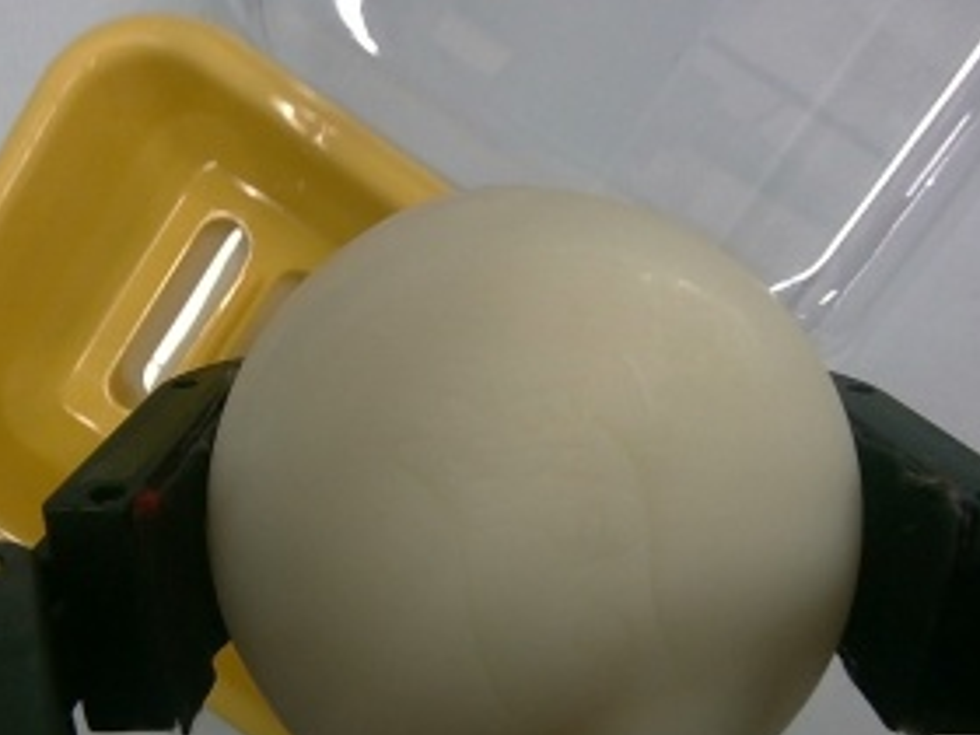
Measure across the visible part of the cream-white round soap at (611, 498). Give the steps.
Physical size ≈ 6.5 cm
Edge pixels: (211, 498), (859, 498)
Apparent size = 859 - 211 = 648 px
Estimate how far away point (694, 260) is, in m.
0.073
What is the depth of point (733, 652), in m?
0.070
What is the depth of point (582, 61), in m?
0.146
